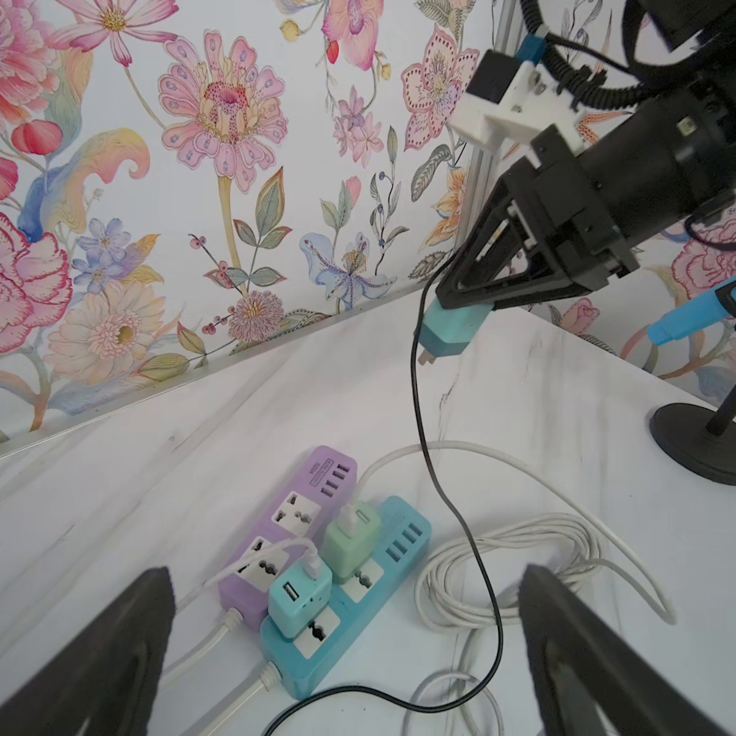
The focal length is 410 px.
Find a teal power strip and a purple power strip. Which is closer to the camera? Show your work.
Teal power strip: at (306, 655), depth ≈ 27.8 cm
Purple power strip: at (318, 489), depth ≈ 38.4 cm
Depths: 27.8 < 38.4
Closer: teal power strip
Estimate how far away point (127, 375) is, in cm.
52.6
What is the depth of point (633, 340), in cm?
67.1
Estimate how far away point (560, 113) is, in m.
0.238
